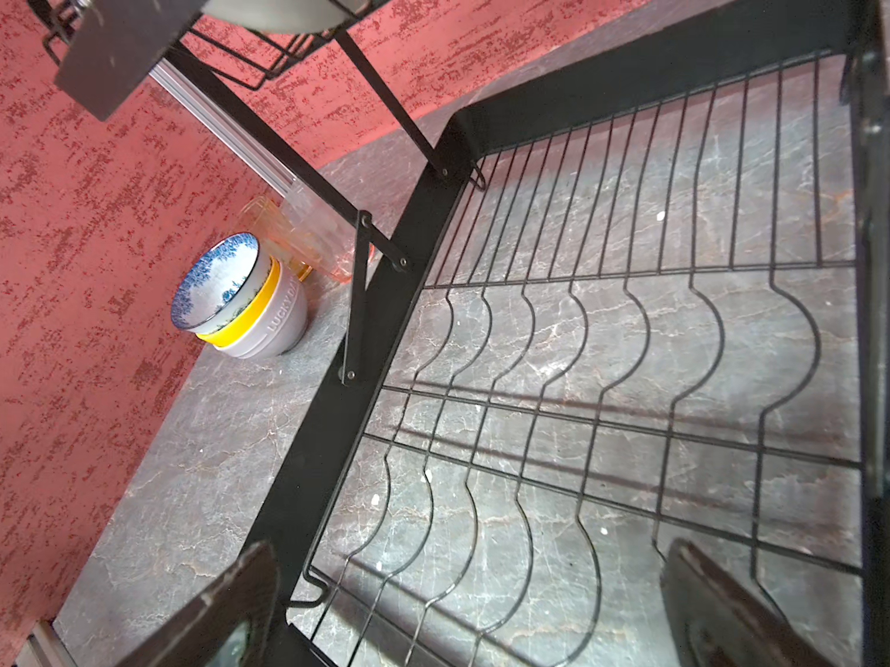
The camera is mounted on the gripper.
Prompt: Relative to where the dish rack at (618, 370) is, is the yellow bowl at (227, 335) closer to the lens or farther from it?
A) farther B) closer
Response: A)

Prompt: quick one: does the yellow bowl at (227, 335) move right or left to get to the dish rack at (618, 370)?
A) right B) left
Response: A)

